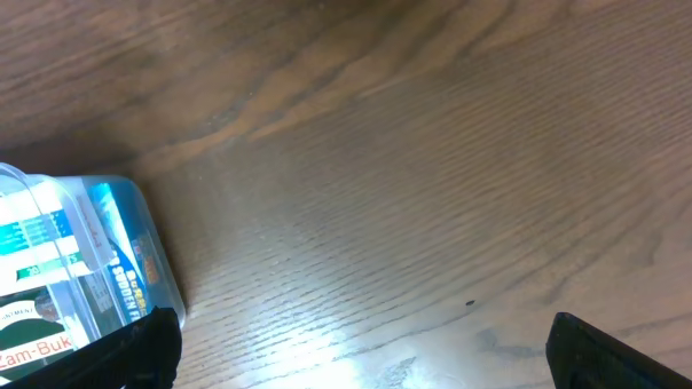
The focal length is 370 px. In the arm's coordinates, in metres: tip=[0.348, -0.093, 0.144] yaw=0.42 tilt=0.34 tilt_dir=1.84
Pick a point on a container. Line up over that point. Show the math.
Container: at (85, 269)
Spot straight below the gripper: (352, 234)
Error right in the image ≈ -0.141 m
Error up in the image ≈ -0.010 m
Image right, in the arm's axes = (cos(yaw), sin(yaw)) = (cos(0.42), sin(0.42)) = (0.913, 0.408)
Image up, in the arm's axes = (-sin(yaw), cos(yaw)) = (-0.408, 0.913)
Move = error right * image right + error up * image up = -0.141 * (0.913, 0.408) + (-0.010) * (-0.408, 0.913) = (-0.125, -0.067) m
Goal = tip + move = (0.348, -0.093) + (-0.125, -0.067) = (0.223, -0.160) m
Length of the move = sqrt((-0.125)^2 + (-0.067)^2) = 0.142 m
Lined up already (within 0.02 m)? 0.142 >= 0.02, so no
